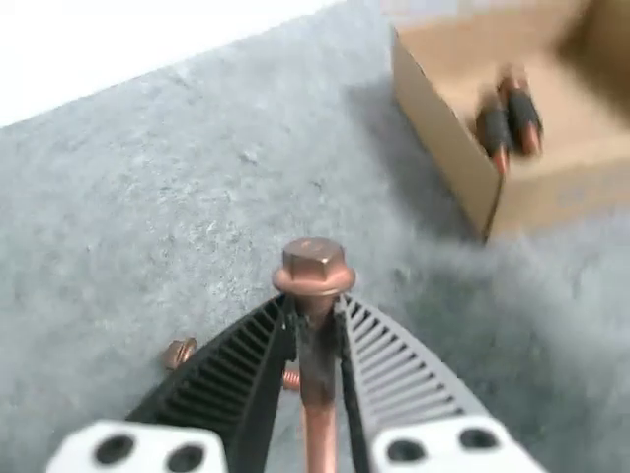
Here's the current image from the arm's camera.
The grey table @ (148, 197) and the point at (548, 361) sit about 10 inches from each other.
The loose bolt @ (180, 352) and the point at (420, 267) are 5 inches apart.
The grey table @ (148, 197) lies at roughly 12 inches from the camera.
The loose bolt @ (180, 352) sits 9 inches from the camera.
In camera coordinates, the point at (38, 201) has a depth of 13 inches.
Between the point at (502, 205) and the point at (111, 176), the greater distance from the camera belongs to the point at (111, 176).
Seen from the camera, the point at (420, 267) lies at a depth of 10 inches.
